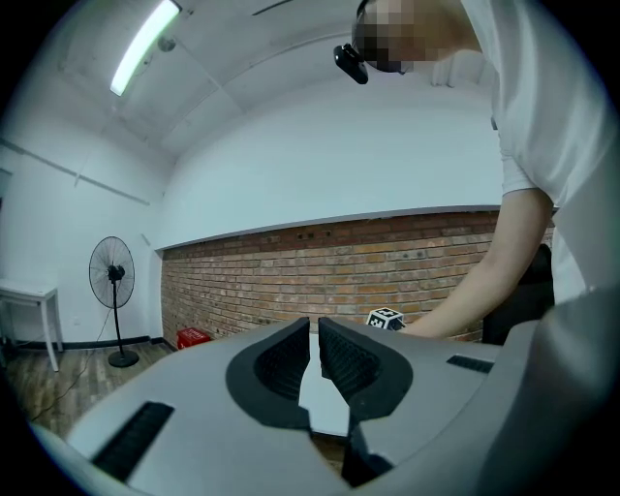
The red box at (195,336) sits 96.1 cm from the camera.
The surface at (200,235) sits 109.1 cm from the camera.
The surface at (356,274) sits 80.9 cm from the camera.
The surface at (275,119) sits 109.1 cm from the camera.
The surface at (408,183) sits 67.8 cm from the camera.
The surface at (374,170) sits 74.6 cm from the camera.
